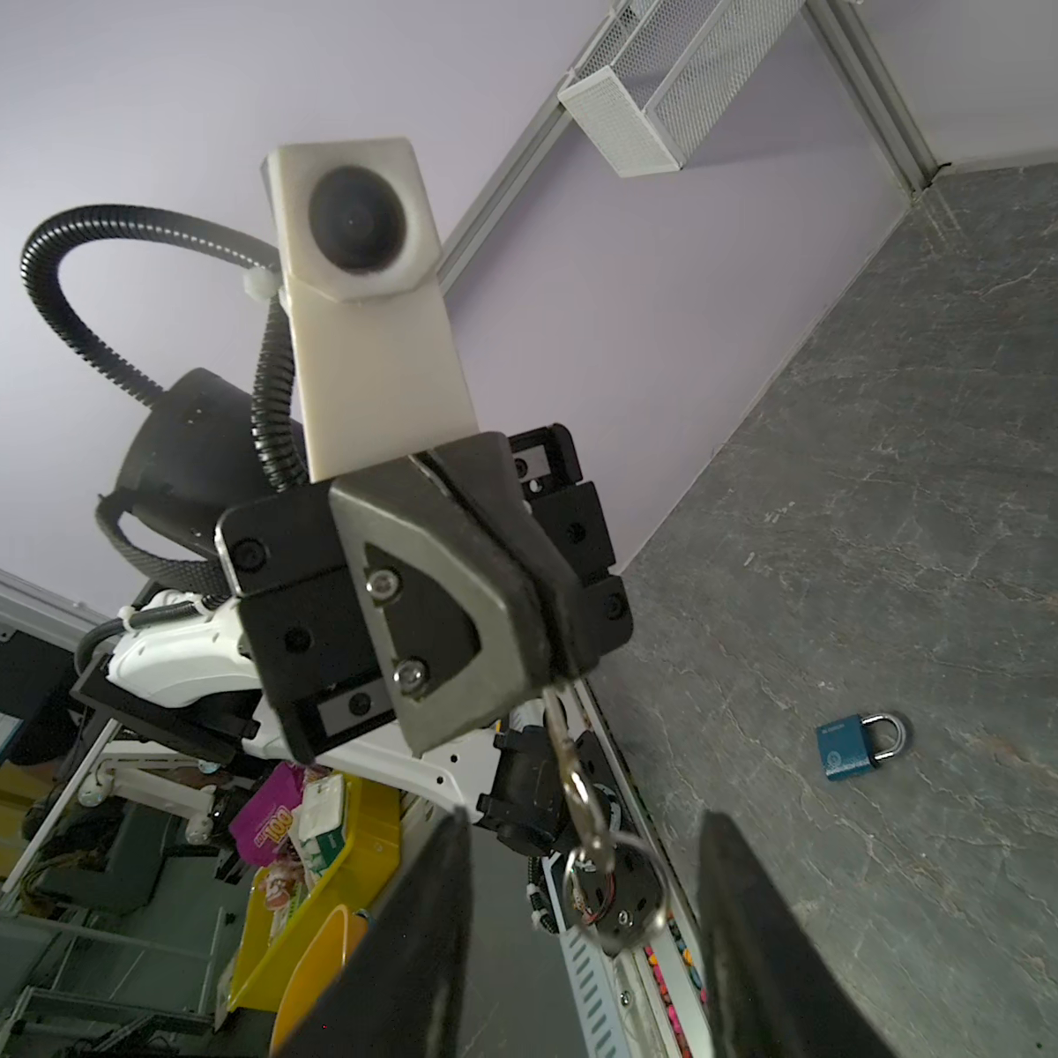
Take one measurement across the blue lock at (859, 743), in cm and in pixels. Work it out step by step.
Real size ~ 6.1 cm
Opposite edges: (820, 755), (906, 731)
Size in pixels = sqrt((906 - 820)**2 + (755 - 731)**2) = 89 px
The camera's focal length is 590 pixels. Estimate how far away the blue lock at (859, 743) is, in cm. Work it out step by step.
Distance from the camera = focal length * real size / size in pixels = 590 * 6.1 / 89 = 40.4 cm
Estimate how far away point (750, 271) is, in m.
0.74
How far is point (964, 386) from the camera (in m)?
0.54
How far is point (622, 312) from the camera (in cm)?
71.4
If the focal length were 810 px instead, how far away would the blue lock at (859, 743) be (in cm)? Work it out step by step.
Distance from the camera = focal length * real size / size in pixels = 810 * 6.1 / 89 = 55.5 cm
